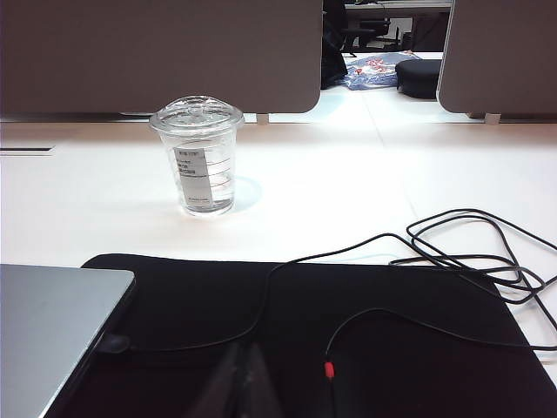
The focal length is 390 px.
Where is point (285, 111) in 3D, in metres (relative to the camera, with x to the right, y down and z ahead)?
(0.003, -0.170, 0.697)

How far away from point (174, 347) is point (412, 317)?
0.176 m

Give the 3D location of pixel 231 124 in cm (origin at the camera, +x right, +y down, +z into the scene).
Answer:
(-5.2, -8.3, 39.5)

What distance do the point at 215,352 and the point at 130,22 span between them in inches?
22.03

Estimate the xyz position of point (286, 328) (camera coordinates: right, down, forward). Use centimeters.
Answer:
(0.2, 8.9, 29.2)

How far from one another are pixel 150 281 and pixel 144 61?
45.8cm

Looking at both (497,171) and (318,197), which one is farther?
(497,171)

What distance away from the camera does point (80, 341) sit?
26.0 cm

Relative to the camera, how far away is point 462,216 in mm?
434

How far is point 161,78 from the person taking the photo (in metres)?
0.674

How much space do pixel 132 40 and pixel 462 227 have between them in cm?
56.6

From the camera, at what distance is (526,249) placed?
0.381 meters

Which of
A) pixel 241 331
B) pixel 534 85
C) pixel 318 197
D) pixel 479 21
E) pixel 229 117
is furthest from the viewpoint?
pixel 534 85

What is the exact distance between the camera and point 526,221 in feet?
1.391

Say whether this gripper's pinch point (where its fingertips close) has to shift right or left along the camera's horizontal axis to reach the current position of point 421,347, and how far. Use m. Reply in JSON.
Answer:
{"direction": "right", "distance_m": 0.105}

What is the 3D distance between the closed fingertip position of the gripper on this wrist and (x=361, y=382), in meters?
0.183

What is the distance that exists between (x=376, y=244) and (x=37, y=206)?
0.388 meters

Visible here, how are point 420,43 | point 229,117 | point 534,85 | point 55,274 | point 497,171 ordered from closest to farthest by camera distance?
point 55,274
point 229,117
point 497,171
point 534,85
point 420,43

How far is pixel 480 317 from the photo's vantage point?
0.983 ft

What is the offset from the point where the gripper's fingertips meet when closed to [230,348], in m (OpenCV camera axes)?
(-0.028, 0.061, 0.181)

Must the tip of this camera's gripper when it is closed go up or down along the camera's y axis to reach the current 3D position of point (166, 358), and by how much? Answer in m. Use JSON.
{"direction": "down", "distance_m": 0.065}

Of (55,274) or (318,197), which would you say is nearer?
(55,274)

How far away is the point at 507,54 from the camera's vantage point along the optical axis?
2.051 feet

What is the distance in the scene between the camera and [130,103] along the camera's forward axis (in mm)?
703

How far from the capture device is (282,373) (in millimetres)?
259

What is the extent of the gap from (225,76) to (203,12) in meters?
0.099
